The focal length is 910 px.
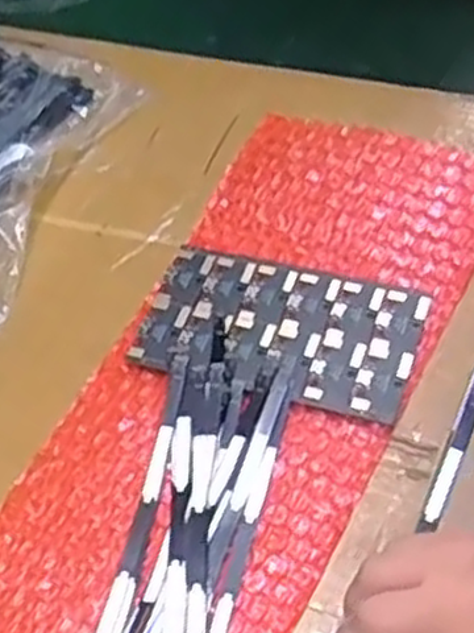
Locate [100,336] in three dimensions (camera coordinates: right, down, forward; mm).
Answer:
(-69, 11, 460)

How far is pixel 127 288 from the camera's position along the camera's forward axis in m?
0.48

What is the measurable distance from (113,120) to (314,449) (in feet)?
0.86

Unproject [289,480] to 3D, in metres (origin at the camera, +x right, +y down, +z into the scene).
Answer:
(0.023, 0.073, 0.400)

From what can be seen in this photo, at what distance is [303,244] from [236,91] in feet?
0.46

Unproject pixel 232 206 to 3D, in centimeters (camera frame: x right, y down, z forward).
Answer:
(-0.3, -5.8, 50.5)

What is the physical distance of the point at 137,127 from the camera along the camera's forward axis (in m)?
0.56

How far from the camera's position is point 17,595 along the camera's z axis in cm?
37.4

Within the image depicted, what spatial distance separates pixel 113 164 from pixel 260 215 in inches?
4.11

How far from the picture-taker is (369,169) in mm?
494

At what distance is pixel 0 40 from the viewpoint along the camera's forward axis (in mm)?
619

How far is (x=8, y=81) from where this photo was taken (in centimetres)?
57.1

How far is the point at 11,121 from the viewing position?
0.54 meters

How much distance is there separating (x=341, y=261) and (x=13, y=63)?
0.837 ft

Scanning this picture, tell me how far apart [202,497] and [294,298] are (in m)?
0.12

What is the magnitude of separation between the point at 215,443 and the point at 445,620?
0.14m

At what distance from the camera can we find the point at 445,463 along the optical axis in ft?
1.31

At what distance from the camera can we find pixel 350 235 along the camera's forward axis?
1.578 feet

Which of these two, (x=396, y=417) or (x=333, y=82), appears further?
(x=333, y=82)
